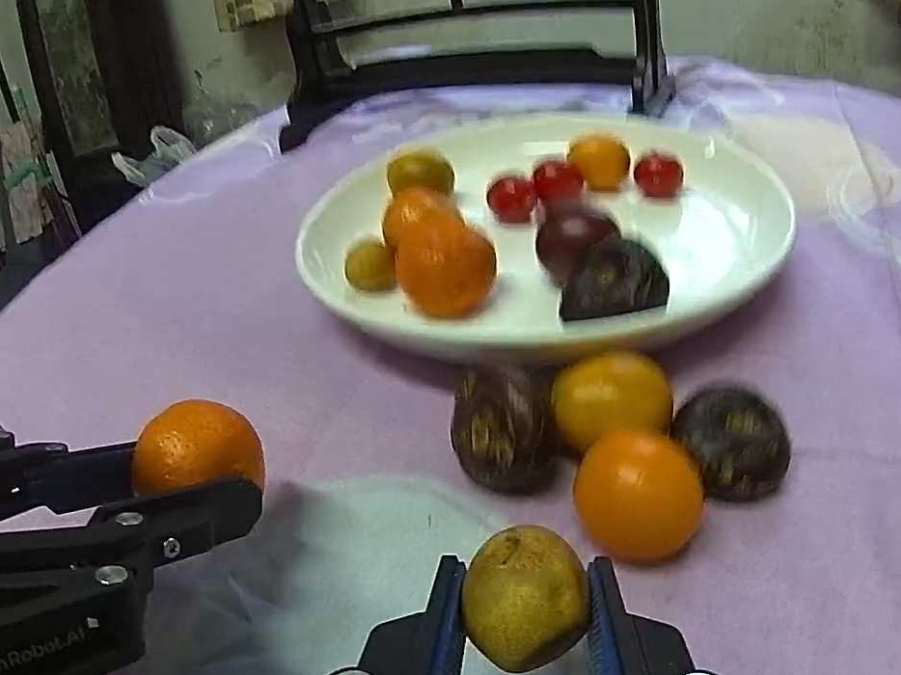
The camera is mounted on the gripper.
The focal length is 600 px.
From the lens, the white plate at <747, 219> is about 29 cm away.
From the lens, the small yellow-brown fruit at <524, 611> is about 10 cm away.
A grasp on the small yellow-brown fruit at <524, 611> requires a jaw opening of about 2 cm.
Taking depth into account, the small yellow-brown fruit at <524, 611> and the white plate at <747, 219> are 26 cm apart.
